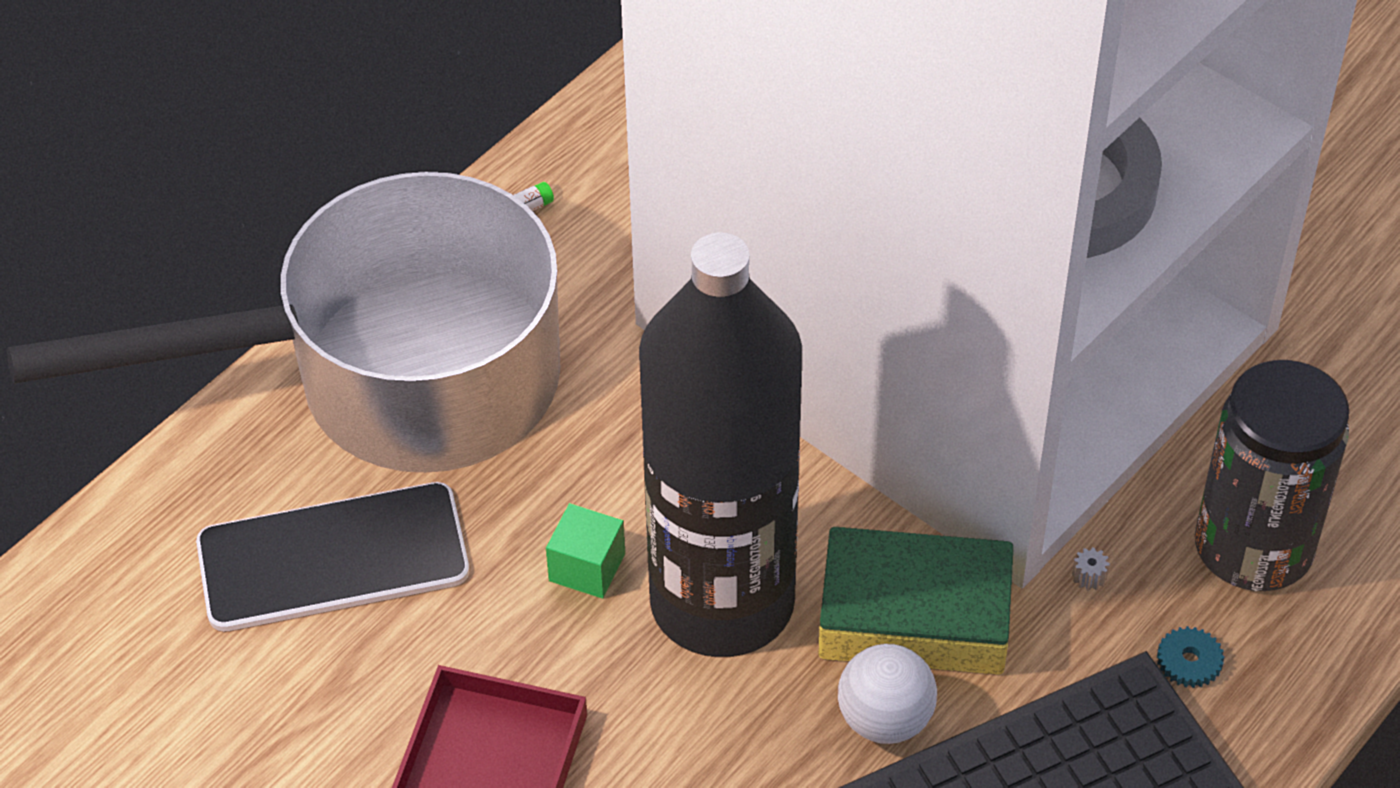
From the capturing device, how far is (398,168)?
2881mm

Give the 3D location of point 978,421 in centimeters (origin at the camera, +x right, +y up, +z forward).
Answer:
(16.0, -1.6, 158.4)

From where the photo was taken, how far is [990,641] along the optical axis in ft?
5.24

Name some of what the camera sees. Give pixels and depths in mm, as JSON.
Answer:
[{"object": "ball", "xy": [887, 693], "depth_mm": 1557}, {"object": "sponge", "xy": [917, 597], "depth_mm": 1615}]

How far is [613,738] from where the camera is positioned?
1602 mm

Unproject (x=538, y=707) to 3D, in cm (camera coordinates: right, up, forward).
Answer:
(-9.4, -18.3, 161.2)

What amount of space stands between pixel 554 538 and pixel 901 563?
0.679 feet

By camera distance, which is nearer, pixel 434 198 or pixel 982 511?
pixel 982 511

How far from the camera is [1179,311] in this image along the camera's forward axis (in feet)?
5.83

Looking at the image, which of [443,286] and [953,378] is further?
[443,286]

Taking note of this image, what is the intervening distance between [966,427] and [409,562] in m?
0.35

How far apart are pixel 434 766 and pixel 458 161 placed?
4.529 ft

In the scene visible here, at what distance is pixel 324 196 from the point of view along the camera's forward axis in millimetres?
2857

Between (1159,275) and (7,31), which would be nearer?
(1159,275)

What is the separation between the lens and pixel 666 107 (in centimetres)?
160.9

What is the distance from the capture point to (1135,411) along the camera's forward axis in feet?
5.67

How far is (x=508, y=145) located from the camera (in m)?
1.90

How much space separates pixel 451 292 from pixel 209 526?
0.23 m
